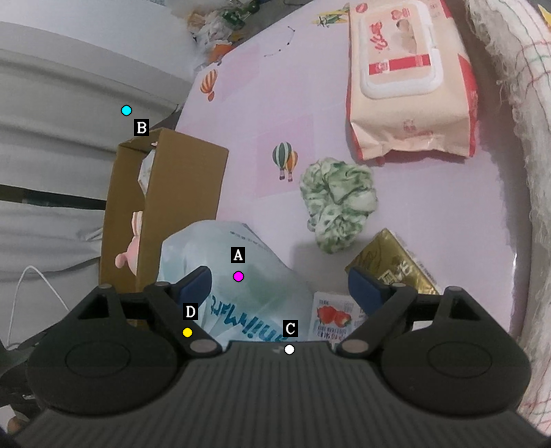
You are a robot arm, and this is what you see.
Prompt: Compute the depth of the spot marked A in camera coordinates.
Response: 9.4 inches.

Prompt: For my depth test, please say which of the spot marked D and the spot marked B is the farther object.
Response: The spot marked B.

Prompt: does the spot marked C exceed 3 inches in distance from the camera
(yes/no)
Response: No.

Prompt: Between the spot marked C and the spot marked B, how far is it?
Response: 76.6 inches.

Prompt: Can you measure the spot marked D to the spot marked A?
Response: 7.0 inches.

